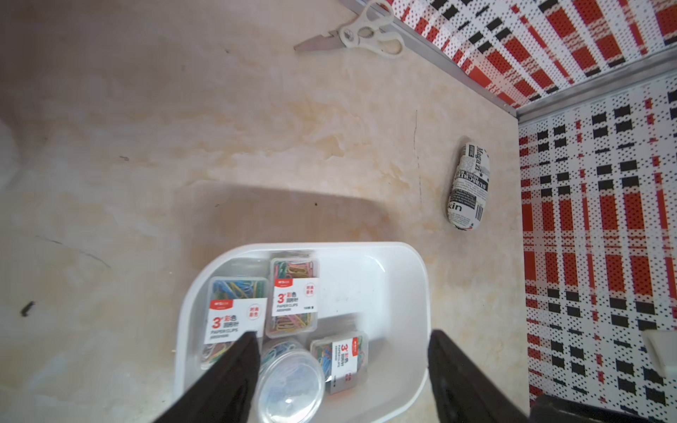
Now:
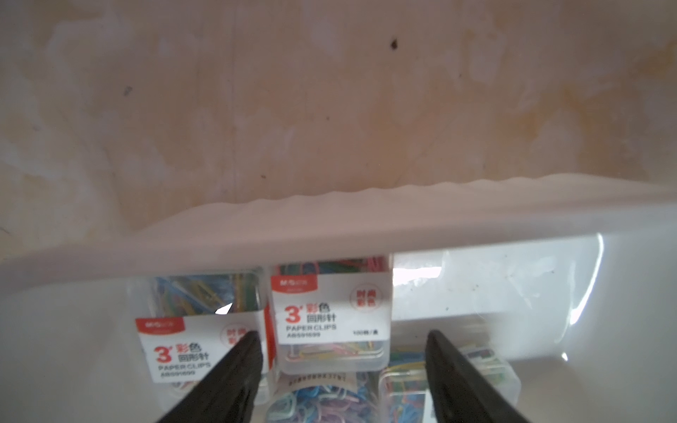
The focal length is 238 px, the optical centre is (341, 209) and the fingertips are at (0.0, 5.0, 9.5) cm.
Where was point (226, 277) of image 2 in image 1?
[254, 282]
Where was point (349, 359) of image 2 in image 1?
[298, 330]
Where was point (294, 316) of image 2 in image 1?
[281, 299]
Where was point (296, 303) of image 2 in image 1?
[283, 292]
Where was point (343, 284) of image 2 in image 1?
[302, 282]
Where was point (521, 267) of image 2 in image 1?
[363, 289]
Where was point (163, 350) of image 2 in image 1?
[217, 320]
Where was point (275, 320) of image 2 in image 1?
[273, 301]
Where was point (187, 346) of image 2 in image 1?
[230, 317]
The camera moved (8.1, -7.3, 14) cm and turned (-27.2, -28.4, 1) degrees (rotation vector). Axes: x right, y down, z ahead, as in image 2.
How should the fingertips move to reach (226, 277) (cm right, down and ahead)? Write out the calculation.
Match in image 1: (254, 282)
Lens distortion: small
Corrected for the turn = (254, 282) rotated by (27.2, 28.4, -1) degrees = (379, 164)
Disparity in x = 379 - 226 = 153 px
Pixels from centre = 379 - 341 = 38 px
Depth = (focal length · move right - pixels from centre · move ahead) / disparity = (238 · 8.1 - 38 · 14) / 153 = (1927.8 - 532) / 153 = 1395.8 / 153 = 9.1 cm
Right of the camera = (x - centre x) · depth / focal length = (226 - 341) · 9.1 / 238 = -4.4 cm
Down from the camera = (y - centre y) · depth / focal length = (277 - 209) · 9.1 / 238 = 2.6 cm
Offset = (right, down, depth) - fingertips = (-4.4, 2.6, 9.1) - (0.0, 5.0, 9.5) = (-4.4, -2.4, -0.4) cm
Would the fingertips close on that exact spot? no
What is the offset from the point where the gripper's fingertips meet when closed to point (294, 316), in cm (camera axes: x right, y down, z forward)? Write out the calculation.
Match in image 1: (281, 299)
Lens distortion: small
Corrected for the turn = (281, 299) rotated by (27.2, 28.4, -1) degrees = (404, 180)
Disparity in y = 180 - 316 = -136 px
Pixels from centre = 180 - 209 = -29 px
Depth = (focal length · move down - pixels from centre · move ahead) / disparity = (238 · (-7.3) - (-29) · 14) / (-136) = (-1737.4 - (-406)) / (-136) = -1331.4 / (-136) = 9.8 cm
Right of the camera ≈ -1.9 cm
Down from the camera ≈ 4.1 cm
Offset = (right, down, depth) - fingertips = (-1.9, 4.1, 9.8) - (0.0, 5.0, 9.5) = (-1.9, -0.9, 0.3) cm
Would the fingertips close on that exact spot? maybe
